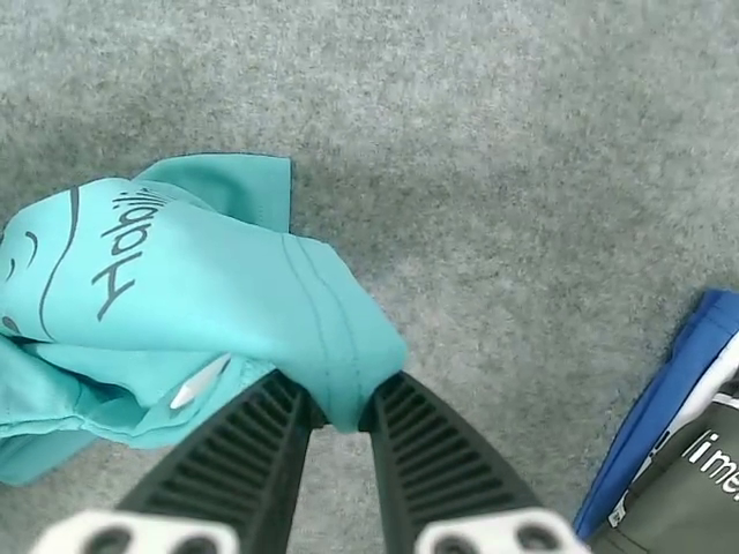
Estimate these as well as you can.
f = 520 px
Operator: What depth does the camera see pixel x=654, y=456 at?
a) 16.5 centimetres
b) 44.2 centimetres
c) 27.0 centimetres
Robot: c)
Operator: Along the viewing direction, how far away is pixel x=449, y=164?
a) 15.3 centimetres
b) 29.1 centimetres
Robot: b)
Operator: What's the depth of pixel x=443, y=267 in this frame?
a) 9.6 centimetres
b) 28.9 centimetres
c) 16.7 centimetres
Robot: b)
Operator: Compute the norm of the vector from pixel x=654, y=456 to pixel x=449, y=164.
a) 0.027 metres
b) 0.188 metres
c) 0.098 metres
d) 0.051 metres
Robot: b)
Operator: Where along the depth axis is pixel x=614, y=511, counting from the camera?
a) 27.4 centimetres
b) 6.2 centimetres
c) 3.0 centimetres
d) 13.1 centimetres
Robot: a)
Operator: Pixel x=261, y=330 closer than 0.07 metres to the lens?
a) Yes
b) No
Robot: b)
